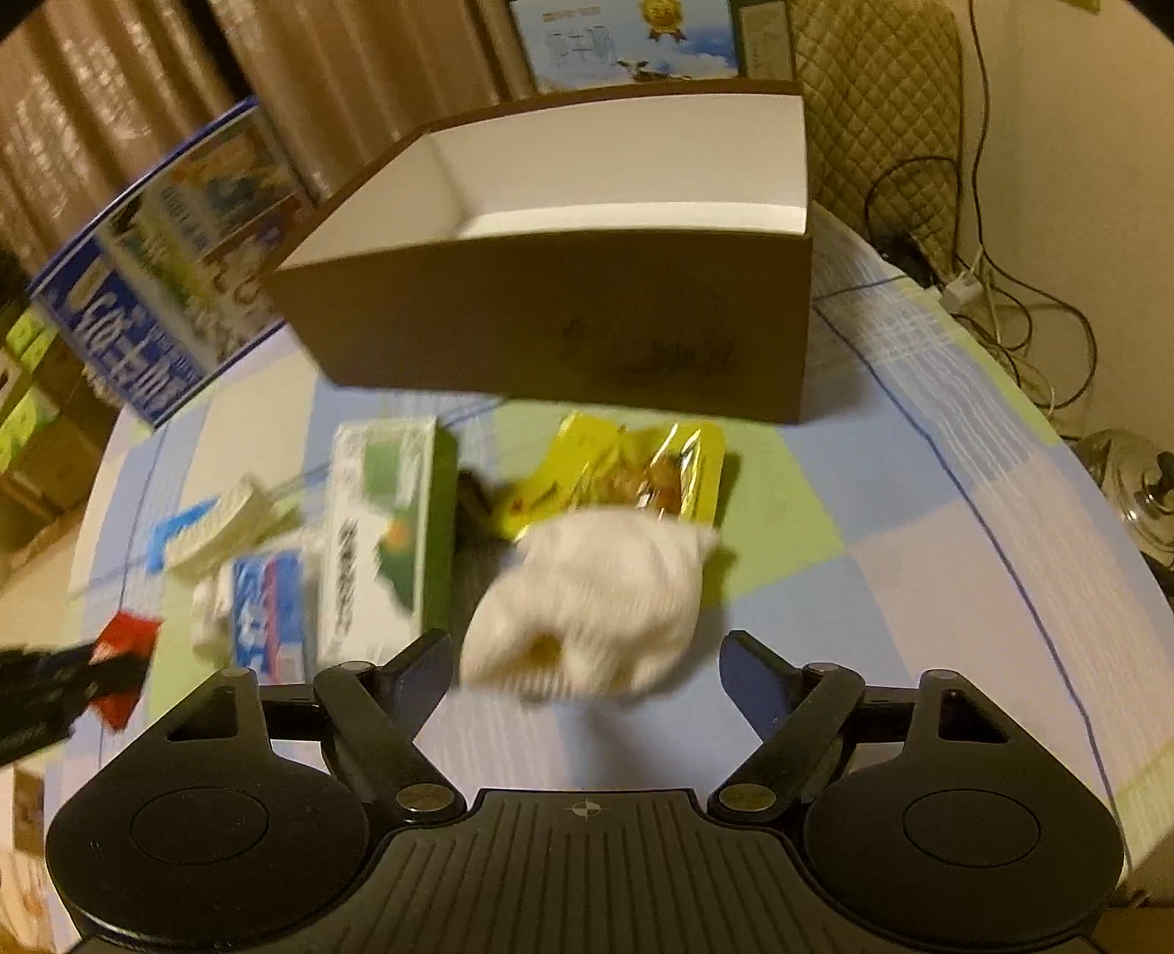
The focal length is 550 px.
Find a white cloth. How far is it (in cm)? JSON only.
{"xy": [596, 610], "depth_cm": 19.0}
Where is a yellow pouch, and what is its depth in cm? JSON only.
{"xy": [596, 461], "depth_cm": 28.2}
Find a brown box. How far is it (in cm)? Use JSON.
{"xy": [593, 246], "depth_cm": 21.9}
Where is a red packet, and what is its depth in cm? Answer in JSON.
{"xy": [128, 634], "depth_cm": 20.2}
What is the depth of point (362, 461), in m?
0.24
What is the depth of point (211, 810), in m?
0.05
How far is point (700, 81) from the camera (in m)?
0.32
